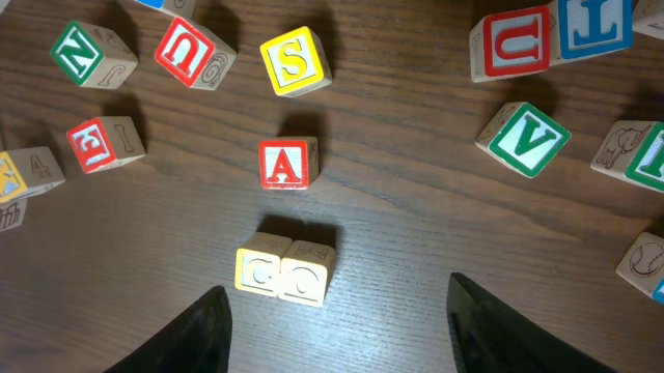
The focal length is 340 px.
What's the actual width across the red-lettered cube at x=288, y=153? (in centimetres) 3.5 centimetres.
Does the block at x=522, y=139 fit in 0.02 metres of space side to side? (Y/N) N.
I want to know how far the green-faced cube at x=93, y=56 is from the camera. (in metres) 0.206 metres.
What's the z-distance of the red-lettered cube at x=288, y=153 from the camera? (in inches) 7.7 inches.
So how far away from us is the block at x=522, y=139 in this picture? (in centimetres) 17.3 centimetres.
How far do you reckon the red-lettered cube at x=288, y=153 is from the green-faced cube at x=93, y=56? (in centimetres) 13.7 centimetres.
